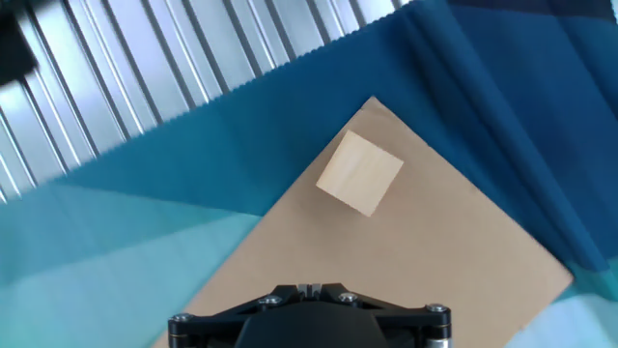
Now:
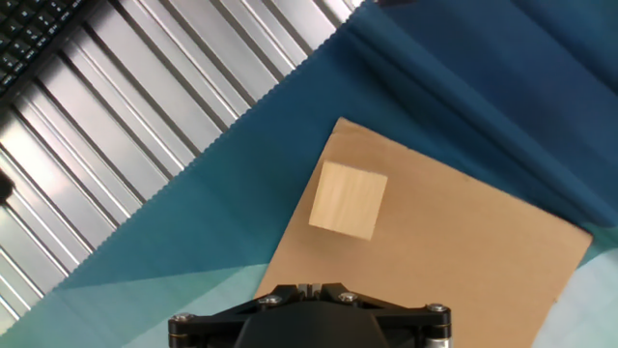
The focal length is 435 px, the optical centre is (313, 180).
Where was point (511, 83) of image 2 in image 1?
[541, 112]
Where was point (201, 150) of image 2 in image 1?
[230, 88]
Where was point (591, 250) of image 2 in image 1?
[569, 290]
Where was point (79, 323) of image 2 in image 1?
[62, 220]
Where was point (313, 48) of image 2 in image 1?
[367, 21]
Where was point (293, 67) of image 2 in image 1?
[342, 33]
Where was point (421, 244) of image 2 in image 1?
[413, 238]
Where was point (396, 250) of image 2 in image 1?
[387, 238]
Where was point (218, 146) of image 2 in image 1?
[248, 89]
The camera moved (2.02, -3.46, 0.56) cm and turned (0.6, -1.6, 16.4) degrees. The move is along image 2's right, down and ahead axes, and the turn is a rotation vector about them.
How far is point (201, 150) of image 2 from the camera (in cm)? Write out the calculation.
Match in image 1: (230, 88)
Lens distortion: small
Corrected for the turn = (230, 88) rotated by (-0.6, 1.6, -16.4) degrees = (221, 118)
Disparity in y = 118 - 150 = -32 px
Pixels from centre = 118 - 180 = -62 px
Depth = (focal length · move down - pixels from centre · move ahead) / disparity = (435 · (-3.46) - (-62) · 0.56) / (-32) = (-1505.1 - (-34.72)) / (-32) = -1470.38 / (-32) = 45.9 cm
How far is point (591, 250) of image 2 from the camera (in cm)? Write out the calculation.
Match in image 1: (569, 290)
Lens distortion: small
Corrected for the turn = (569, 290) rotated by (-0.6, 1.6, -16.4) degrees = (608, 217)
Disparity in y = 217 - 250 = -33 px
Pixels from centre = 217 - 180 = 37 px
Depth = (focal length · move down - pixels from centre · move ahead) / disparity = (435 · (-3.46) - 37 · 0.56) / (-33) = (-1505.1 - 20.72) / (-33) = -1525.82 / (-33) = 46.2 cm
